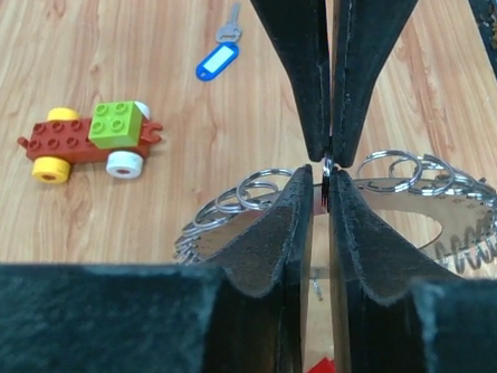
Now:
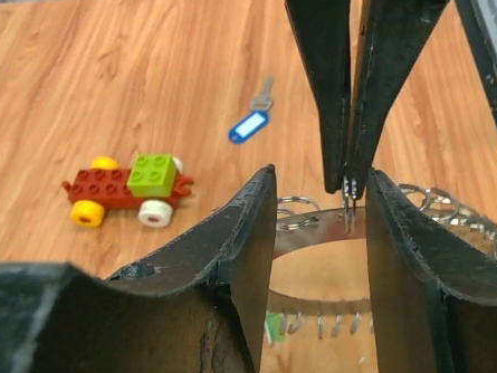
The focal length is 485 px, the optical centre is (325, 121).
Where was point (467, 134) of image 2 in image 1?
[453, 54]
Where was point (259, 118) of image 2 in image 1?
[228, 52]
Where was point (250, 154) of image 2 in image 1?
[222, 92]
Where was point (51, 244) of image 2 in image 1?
[17, 204]
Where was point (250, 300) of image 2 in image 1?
on the gripper
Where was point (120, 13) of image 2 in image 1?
out of view
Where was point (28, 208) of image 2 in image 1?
out of view
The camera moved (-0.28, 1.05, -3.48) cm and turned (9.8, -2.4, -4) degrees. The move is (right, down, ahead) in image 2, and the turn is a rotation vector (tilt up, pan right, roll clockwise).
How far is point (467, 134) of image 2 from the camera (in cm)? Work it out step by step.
In image 1: (453, 54)
Lens distortion: small
With the camera's turn undone = (453, 54) rotated by (-9.8, 2.4, 4) degrees = (475, 147)
Shift in y = 147 − 134 = 13 px
Pixels from centre = 147 − 121 = 26 px
Depth = (focal length × move down − pixels from centre × move ahead) / shift = (485 × 1.05 − 26 × (-3.48)) / 13 = (509.25 − (-90.48)) / 13 = 599.73 / 13 = 46.1 cm
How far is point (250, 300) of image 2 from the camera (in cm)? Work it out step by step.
In image 1: it moves with the camera, so can't triangulate
Depth ≈ 8.9 cm
